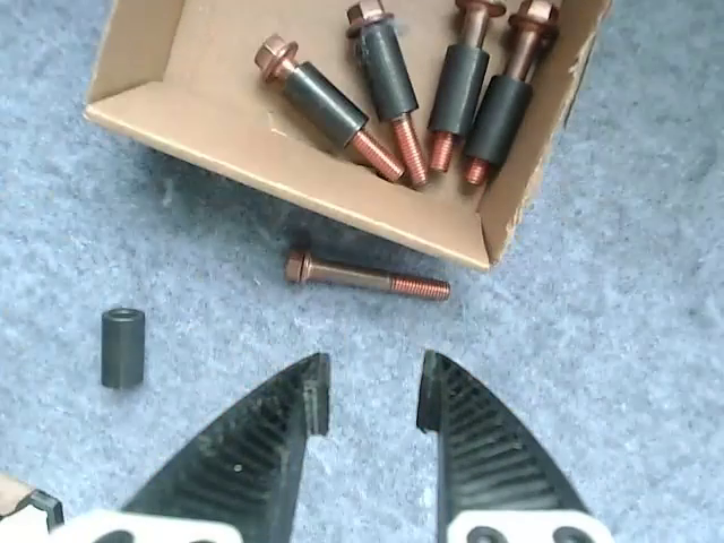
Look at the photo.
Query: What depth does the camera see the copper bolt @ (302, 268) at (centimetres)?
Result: roughly 21.9 centimetres
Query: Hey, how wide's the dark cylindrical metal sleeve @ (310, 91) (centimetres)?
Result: roughly 1.6 centimetres
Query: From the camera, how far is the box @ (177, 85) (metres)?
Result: roughly 0.216 metres
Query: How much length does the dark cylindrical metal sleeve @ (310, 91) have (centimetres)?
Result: roughly 3.3 centimetres
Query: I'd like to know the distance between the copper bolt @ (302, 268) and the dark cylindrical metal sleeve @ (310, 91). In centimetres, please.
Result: roughly 7.2 centimetres
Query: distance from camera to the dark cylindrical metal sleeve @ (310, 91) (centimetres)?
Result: roughly 20.3 centimetres
